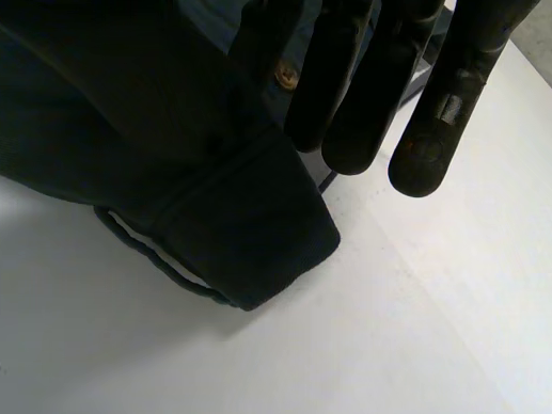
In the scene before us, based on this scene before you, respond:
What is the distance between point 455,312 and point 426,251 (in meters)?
0.04

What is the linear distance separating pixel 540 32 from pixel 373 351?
613mm

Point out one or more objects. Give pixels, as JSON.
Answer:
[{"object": "small brass button", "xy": [287, 75]}, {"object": "waistband", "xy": [218, 219]}]

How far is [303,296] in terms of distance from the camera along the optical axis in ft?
0.58

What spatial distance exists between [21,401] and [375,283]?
0.477ft

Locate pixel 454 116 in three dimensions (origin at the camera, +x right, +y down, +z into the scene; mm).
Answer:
(48, -24, 111)

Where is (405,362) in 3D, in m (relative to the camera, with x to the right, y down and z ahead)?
(0.058, 0.069, 0.189)

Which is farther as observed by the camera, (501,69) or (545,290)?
(501,69)

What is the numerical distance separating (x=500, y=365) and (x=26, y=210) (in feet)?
0.76

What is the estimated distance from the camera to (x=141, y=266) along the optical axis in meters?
0.15

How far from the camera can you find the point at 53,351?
12.3cm

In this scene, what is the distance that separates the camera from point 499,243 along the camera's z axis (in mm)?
282

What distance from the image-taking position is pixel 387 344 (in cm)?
18.9

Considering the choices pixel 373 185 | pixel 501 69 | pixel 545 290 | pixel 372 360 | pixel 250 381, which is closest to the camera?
pixel 250 381

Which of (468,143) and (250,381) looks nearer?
(250,381)

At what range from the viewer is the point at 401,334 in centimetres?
19.6

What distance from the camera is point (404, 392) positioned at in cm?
18.1

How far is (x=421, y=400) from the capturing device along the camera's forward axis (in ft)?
0.60
